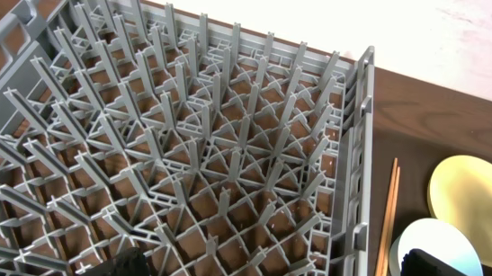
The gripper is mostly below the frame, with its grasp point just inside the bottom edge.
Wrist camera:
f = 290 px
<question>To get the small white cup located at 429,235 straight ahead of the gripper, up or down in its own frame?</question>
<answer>down</answer>
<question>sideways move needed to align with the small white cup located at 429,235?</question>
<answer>8.6 inches to the right</answer>
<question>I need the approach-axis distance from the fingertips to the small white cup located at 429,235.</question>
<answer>9.7 inches</answer>
